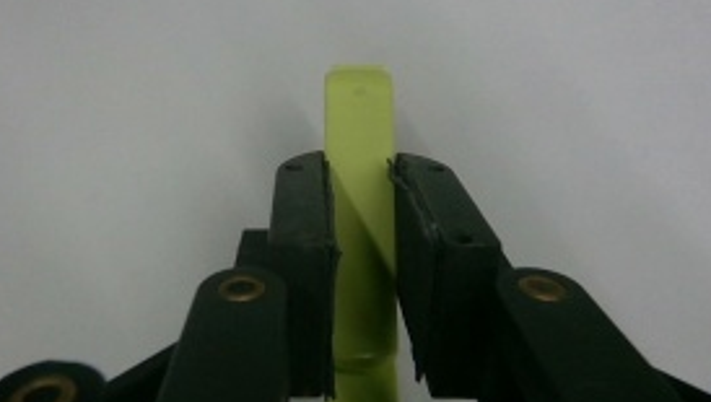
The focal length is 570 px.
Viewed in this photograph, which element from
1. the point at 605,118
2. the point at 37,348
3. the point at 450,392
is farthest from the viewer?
the point at 605,118

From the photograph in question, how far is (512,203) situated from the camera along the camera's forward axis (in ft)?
0.452

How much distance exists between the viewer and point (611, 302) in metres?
0.134

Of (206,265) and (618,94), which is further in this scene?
(618,94)

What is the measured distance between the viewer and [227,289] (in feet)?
0.233

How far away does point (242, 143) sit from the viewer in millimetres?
135

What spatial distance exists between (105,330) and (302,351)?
2.52 inches

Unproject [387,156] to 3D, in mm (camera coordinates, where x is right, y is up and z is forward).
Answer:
(6, 8, 103)

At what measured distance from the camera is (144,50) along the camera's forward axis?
0.138 m

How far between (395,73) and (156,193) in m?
0.066

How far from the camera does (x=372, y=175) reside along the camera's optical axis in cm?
10.2

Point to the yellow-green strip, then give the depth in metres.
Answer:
(361, 136), 0.104 metres

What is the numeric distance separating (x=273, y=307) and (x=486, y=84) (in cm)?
9.8

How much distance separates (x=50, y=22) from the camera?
138mm

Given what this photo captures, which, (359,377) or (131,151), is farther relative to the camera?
(131,151)

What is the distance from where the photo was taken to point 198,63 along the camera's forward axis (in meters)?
0.139

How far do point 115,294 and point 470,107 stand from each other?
0.096 metres

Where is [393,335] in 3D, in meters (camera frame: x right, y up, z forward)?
(0.006, -0.022, 0.096)
